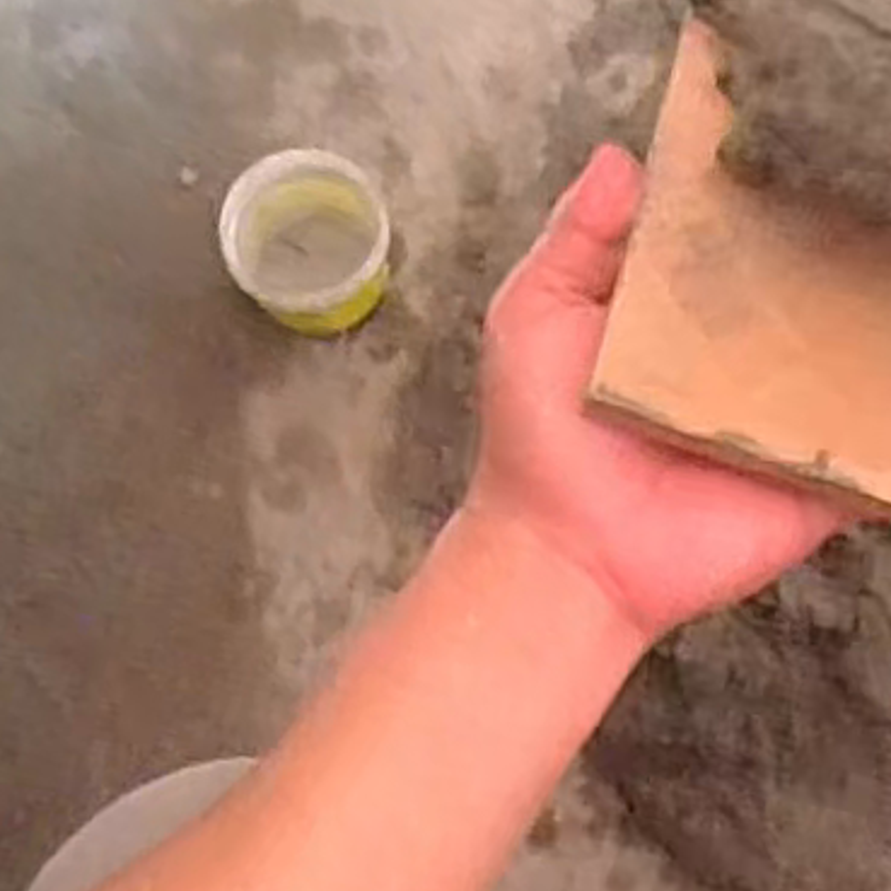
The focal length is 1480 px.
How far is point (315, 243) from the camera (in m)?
0.712
